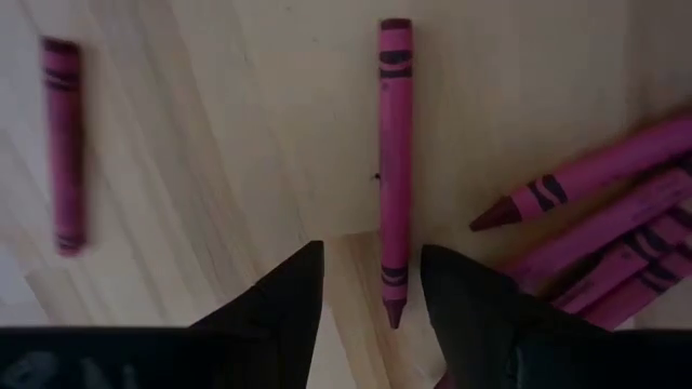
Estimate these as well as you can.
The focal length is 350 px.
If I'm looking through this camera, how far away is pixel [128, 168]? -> Pixel [128, 168] has a depth from the camera of 12.2 cm.
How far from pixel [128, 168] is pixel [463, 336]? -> A straight line from pixel [463, 336] to pixel [128, 168] would be 12.0 cm long.
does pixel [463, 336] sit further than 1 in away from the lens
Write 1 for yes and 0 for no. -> 1
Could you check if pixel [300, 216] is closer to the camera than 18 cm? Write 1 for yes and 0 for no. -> 1
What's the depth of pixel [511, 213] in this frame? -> The estimated depth of pixel [511, 213] from the camera is 9.4 cm.
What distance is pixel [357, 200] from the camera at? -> The camera is separated from pixel [357, 200] by 10.8 cm.
